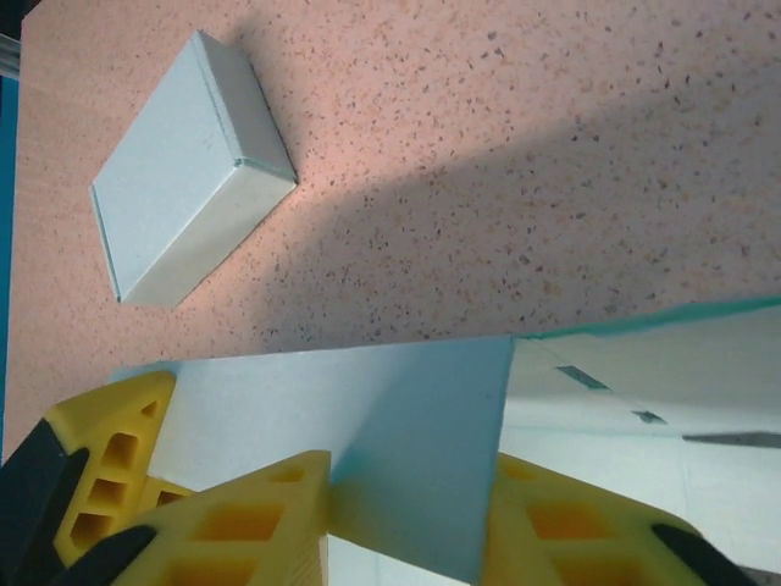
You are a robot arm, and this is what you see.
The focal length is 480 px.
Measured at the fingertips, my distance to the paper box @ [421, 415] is 1.5 centimetres.
